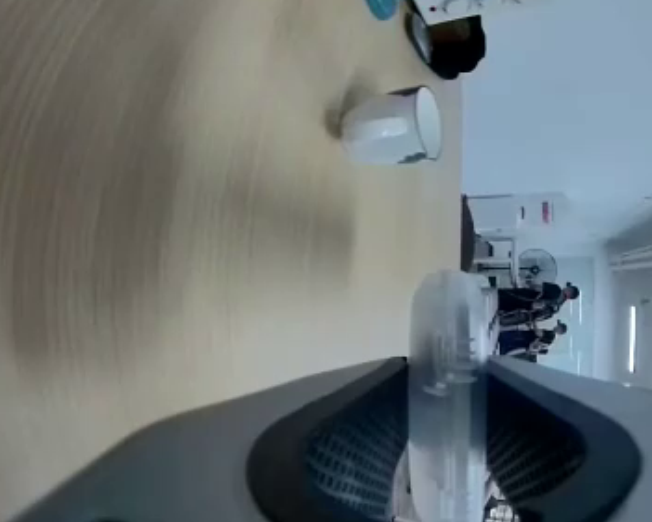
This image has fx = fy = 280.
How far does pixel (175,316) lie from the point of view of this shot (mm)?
roughly 174 millimetres
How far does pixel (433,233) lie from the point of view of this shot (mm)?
roughly 527 millimetres
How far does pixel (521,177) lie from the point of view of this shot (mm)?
roughly 1571 millimetres
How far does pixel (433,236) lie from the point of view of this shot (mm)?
roughly 527 millimetres
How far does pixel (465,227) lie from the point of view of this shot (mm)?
roughly 1157 millimetres
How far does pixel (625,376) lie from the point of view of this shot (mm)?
roughly 3194 millimetres
